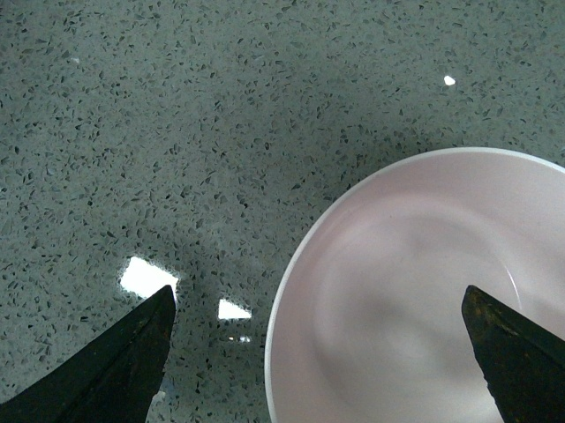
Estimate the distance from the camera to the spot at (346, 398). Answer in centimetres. 13.4
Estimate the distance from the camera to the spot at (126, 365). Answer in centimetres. 7.4
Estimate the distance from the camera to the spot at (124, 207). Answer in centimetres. 13.9
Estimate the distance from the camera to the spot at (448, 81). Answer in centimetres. 14.8
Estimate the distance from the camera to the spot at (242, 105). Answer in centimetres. 14.4
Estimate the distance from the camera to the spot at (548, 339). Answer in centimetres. 7.6
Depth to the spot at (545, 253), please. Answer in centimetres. 12.6
